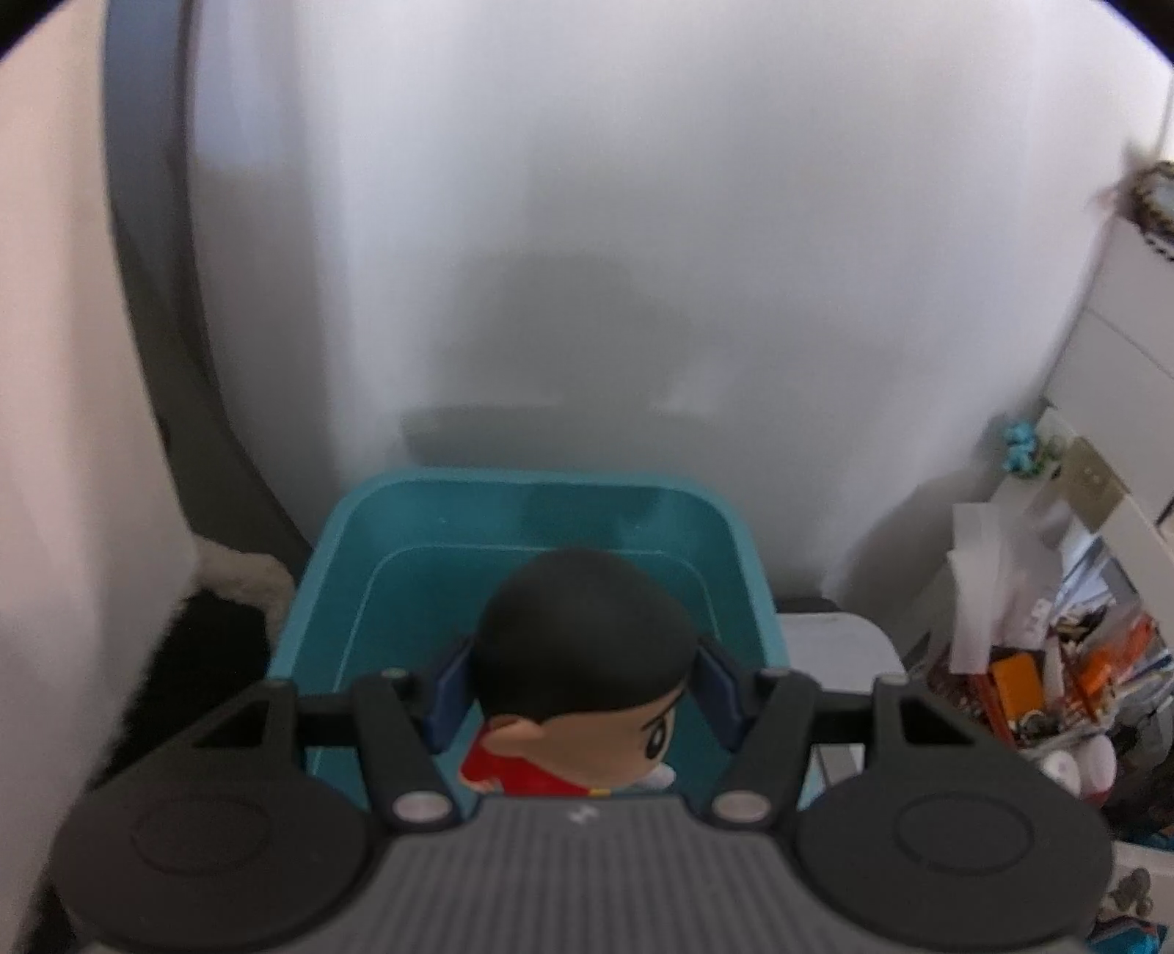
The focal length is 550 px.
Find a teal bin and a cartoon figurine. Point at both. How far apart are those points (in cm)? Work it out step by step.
Teal bin: at (413, 551), depth ≈ 28.5 cm
Cartoon figurine: at (580, 660), depth ≈ 11.1 cm
Gap in the image plane ≈ 9.0 cm
Depth gap = 28.5 − 11.1 = 17.4 cm
Distance = √(gap in the image plane² + depth gap²) = √(9.0² + 17.4²) = 19.6 cm
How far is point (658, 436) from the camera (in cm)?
36.7
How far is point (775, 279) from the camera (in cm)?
29.3
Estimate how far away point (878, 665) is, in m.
0.367
